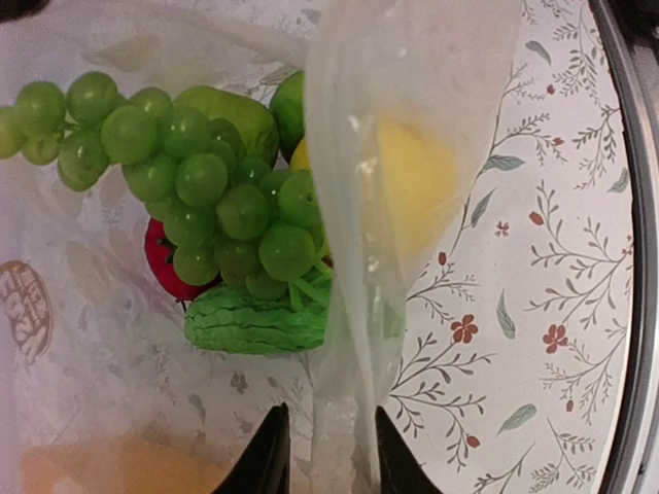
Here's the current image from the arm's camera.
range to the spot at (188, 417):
258 millimeters
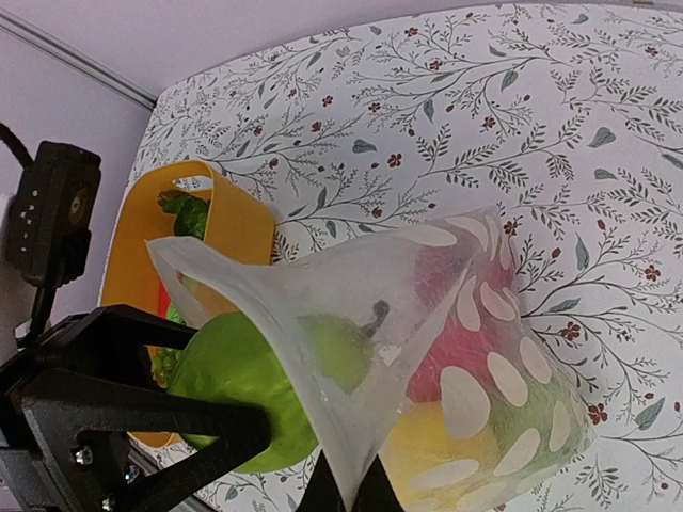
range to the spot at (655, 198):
238 millimeters
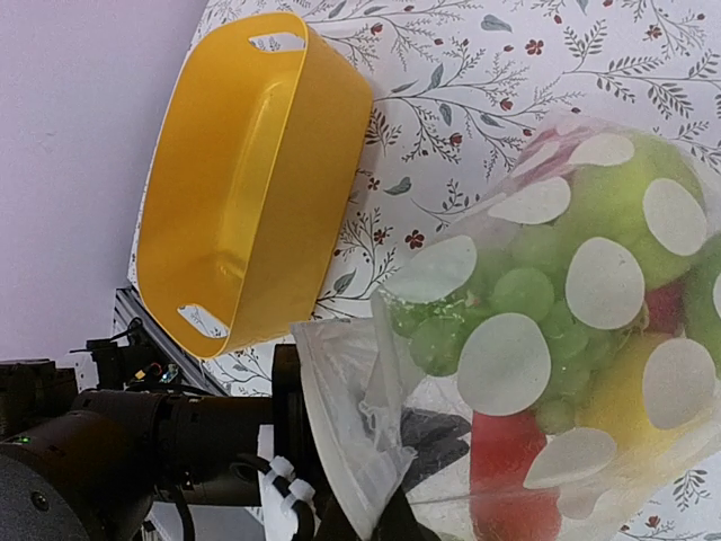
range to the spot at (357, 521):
67 millimeters
